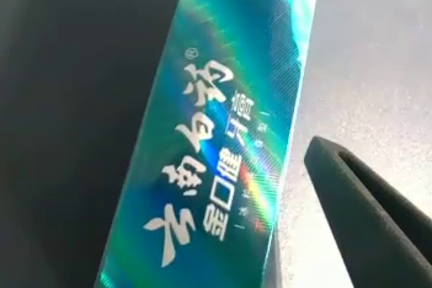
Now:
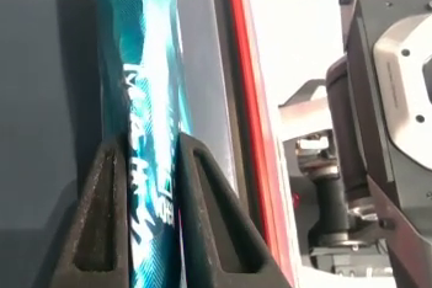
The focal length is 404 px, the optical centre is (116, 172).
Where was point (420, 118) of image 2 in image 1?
out of view
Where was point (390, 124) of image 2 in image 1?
out of view
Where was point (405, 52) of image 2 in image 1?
out of view
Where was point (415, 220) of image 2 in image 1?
out of view
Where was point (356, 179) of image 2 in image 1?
out of view
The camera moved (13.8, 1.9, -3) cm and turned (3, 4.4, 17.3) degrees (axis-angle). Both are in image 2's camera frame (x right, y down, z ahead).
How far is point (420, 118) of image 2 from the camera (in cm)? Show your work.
Match in image 1: out of view, so can't triangulate
Depth by eye ≈ 32.2 cm
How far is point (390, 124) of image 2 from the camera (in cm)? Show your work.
Match in image 1: out of view, so can't triangulate
Depth by eye ≈ 33.0 cm
